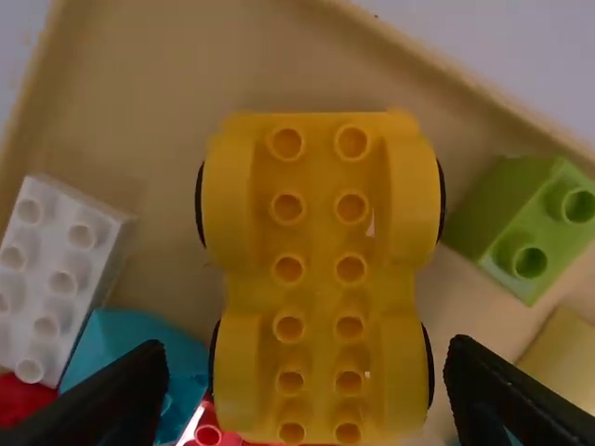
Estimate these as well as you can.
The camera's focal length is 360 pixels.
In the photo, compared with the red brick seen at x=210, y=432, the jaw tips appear higher.
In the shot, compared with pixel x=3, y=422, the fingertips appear higher.
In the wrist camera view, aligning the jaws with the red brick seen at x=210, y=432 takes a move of 3.3 centimeters left and 4.5 centimeters down.
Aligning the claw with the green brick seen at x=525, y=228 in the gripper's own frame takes 5.6 centimeters right and 3.1 centimeters up.
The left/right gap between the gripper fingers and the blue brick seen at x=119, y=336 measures 5.7 centimeters left.
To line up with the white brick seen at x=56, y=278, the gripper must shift left.
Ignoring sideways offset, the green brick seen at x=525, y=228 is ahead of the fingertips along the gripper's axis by 1.3 centimeters.
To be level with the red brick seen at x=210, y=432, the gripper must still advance 1.0 centimeters.
